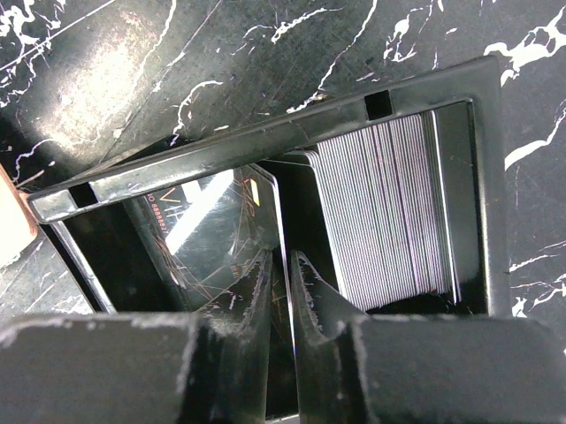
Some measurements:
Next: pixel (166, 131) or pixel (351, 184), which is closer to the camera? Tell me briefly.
Of pixel (166, 131) and pixel (351, 184), nearest the camera position is pixel (351, 184).

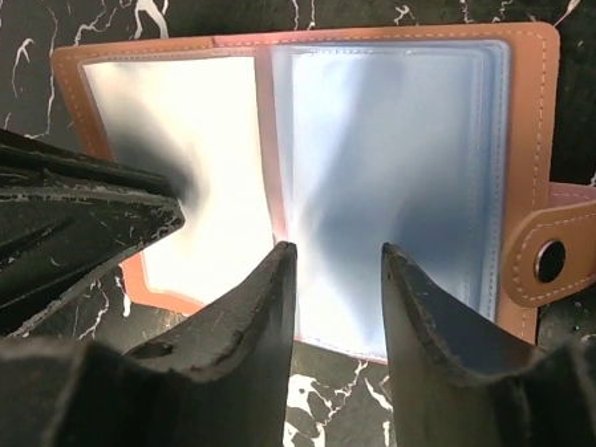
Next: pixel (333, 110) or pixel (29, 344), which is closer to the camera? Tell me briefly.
Of pixel (333, 110) and pixel (29, 344), nearest the camera position is pixel (29, 344).

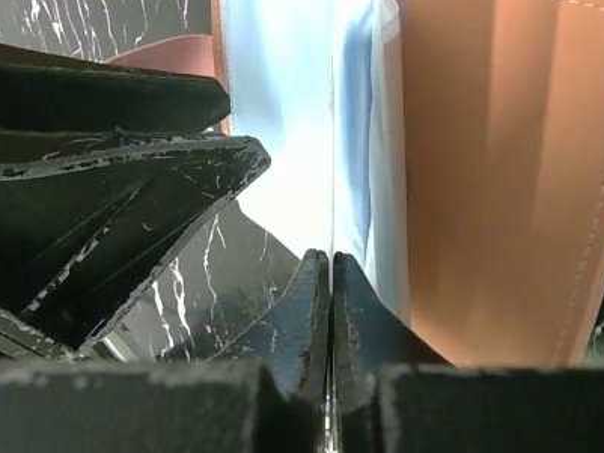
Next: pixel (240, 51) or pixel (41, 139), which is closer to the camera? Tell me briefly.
Of pixel (240, 51) and pixel (41, 139), nearest the camera position is pixel (41, 139).

